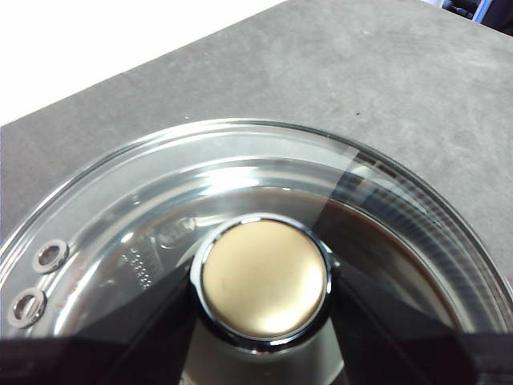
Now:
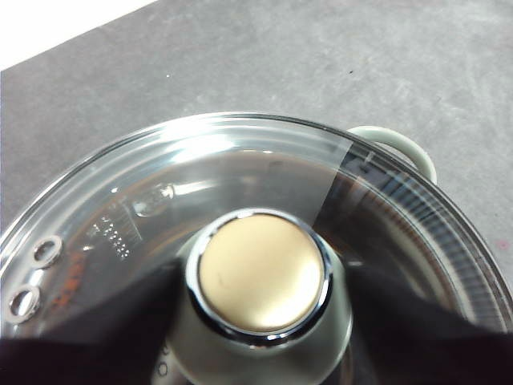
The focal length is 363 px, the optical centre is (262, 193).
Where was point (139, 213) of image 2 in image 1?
[163, 245]
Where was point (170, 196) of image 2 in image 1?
[191, 228]
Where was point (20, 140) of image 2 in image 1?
[48, 176]
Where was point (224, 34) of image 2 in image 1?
[239, 79]
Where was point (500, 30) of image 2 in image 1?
[499, 75]
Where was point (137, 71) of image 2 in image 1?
[158, 113]
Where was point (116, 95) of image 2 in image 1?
[139, 134]
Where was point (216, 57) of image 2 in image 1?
[232, 100]
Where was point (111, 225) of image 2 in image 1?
[138, 256]
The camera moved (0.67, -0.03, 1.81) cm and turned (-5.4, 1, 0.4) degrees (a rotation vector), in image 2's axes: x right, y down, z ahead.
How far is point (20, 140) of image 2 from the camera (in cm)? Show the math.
Same point in image 1: (48, 176)
Lens distortion: small
Corrected for the turn = (48, 176) rotated by (5.4, -1, -0.4) degrees = (37, 143)
Disparity in x = 37 - 20 = 17 px
Pixels from centre = 37 - 262 = -225 px
Depth = (focal length * move right - pixels from centre * move ahead) / disparity = (363 * 0.67 - (-225) * 1.81) / 17 = (243.21 - (-407.25)) / 17 = 650.46 / 17 = 38.3 cm
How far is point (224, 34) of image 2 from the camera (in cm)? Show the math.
Same point in image 1: (239, 79)
Lens distortion: small
Corrected for the turn = (239, 79) rotated by (5.4, -1, -0.4) degrees = (231, 40)
Disparity in x = 231 - 224 = 7 px, too small to triangulate
Depth ~ 48.4 cm
